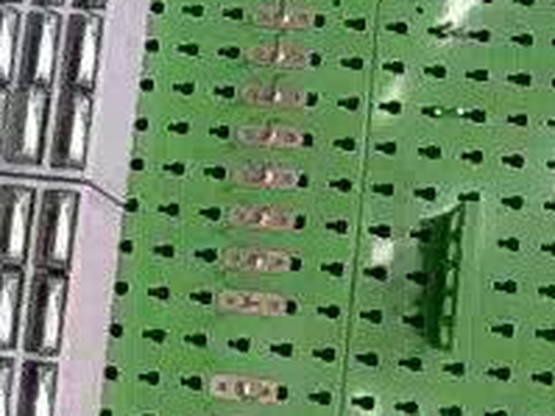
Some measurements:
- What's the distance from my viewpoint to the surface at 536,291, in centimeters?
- 71.3 cm.
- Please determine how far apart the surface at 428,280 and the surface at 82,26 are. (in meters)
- 0.470 m.
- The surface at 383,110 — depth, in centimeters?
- 76.1 cm.
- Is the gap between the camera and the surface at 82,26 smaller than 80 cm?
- Yes.
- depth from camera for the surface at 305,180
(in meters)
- 0.745 m.
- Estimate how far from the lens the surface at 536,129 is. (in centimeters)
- 74.8 cm.
